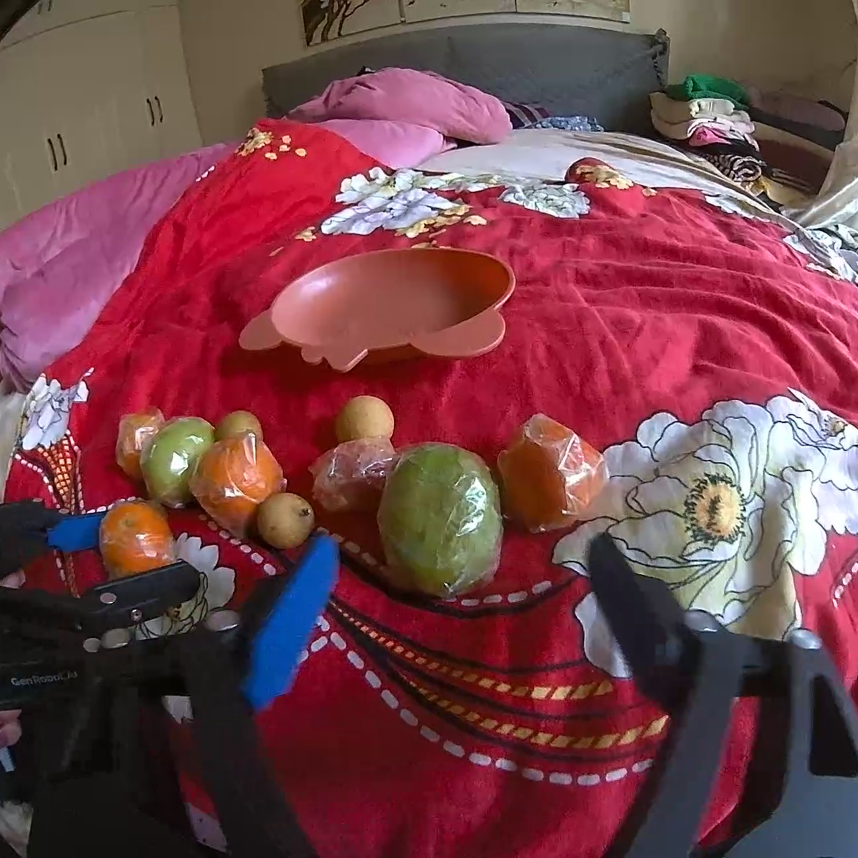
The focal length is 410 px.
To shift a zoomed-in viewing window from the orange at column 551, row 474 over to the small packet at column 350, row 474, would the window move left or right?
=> left
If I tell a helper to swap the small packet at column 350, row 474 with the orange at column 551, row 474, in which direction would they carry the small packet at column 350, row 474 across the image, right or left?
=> right
